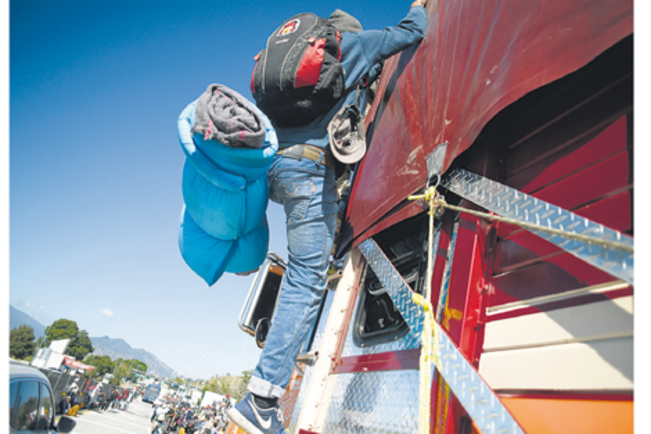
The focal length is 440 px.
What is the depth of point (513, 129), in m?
1.261
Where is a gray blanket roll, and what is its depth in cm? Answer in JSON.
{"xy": [229, 118], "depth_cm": 145.1}
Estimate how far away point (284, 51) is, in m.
1.664
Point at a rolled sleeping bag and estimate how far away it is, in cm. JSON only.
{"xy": [223, 201], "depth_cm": 175.8}
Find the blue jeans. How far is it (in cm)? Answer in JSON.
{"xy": [301, 266], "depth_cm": 165.1}
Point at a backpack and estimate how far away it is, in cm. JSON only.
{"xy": [299, 71], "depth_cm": 163.4}
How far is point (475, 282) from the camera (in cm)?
115.1
